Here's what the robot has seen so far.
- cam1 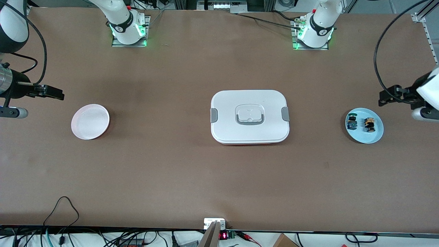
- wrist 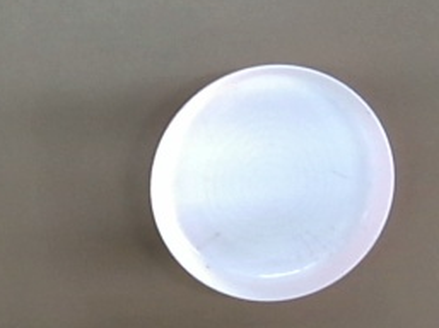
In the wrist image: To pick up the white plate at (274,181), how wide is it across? The breadth of the white plate at (274,181) is about 0.186 m.
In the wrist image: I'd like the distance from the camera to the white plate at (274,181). The camera is separated from the white plate at (274,181) by 0.515 m.
